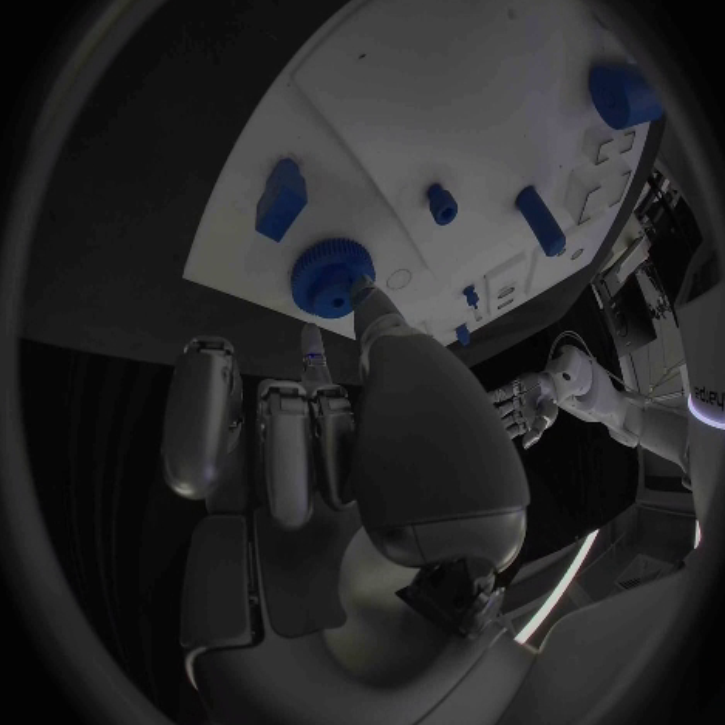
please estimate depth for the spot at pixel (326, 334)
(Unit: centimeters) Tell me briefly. The spot at pixel (326, 334) sits 23 centimeters from the camera.
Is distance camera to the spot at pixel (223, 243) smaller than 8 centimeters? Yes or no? no
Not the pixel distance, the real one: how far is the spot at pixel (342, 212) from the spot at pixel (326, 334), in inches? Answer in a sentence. The segment joining the spot at pixel (342, 212) and the spot at pixel (326, 334) has a length of 5 inches.
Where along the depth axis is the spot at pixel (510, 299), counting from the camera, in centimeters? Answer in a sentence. The camera is separated from the spot at pixel (510, 299) by 25 centimeters.
